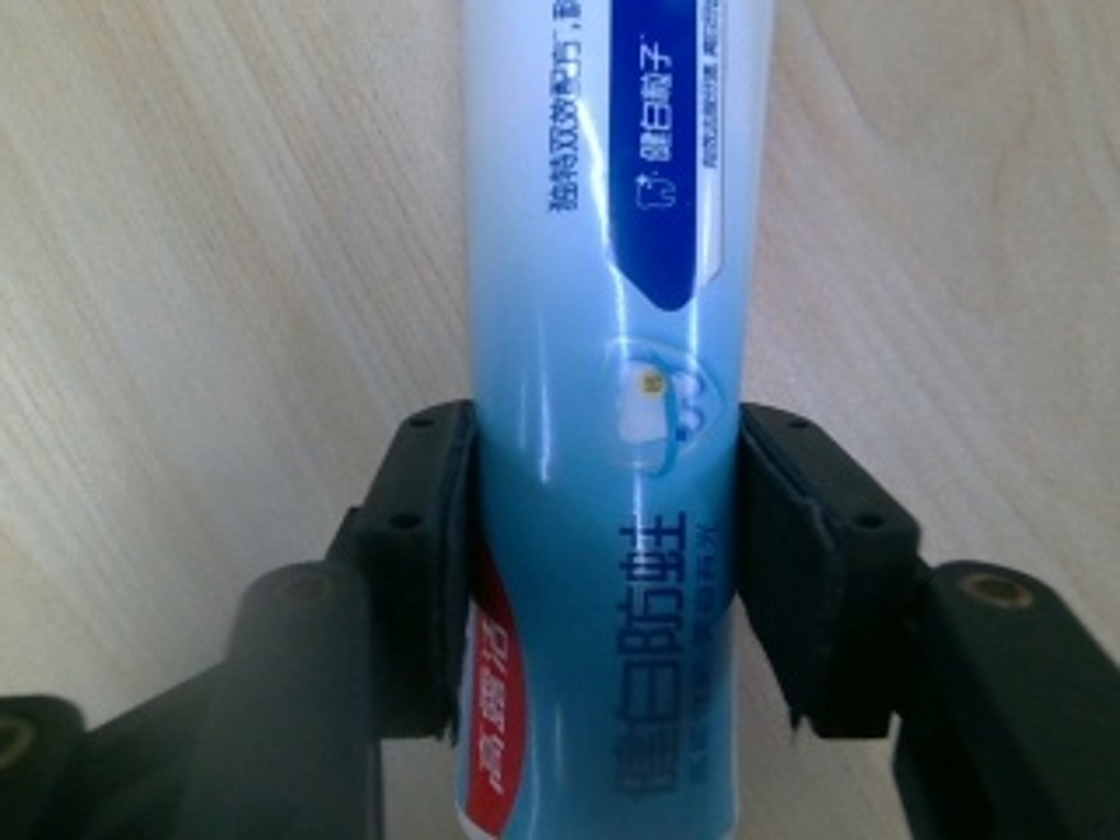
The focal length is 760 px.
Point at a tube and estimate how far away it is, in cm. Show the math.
Position in the image: (614, 89)
Endpoints: (479, 419), (738, 420)
Span in the image = sqrt((738 - 479)**2 + (420 - 419)**2) = 259 px
Physical span ~ 2.8 cm
Distance = focal length * physical span / span in the image = 760 * 2.8 / 259 = 8.2 cm
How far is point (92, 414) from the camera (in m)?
0.126
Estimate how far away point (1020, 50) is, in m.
0.119
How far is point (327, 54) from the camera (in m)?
0.123
